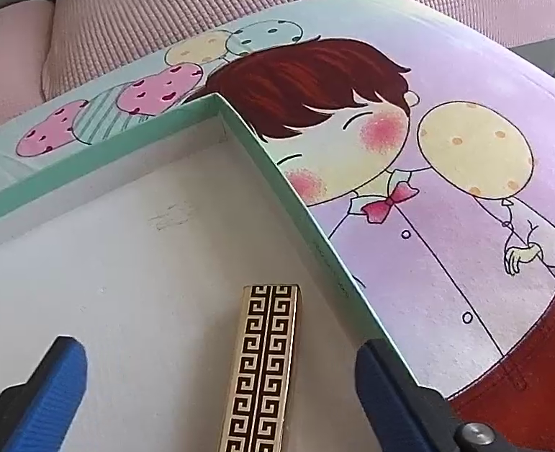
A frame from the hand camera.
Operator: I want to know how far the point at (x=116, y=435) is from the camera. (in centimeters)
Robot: Around 14.5cm.
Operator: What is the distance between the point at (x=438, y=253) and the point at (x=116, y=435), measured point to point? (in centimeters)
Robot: It's about 14.2cm.
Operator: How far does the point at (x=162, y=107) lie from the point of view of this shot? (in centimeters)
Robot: It's roughly 26.5cm from the lens.
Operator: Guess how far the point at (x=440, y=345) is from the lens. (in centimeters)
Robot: 14.7cm from the camera.
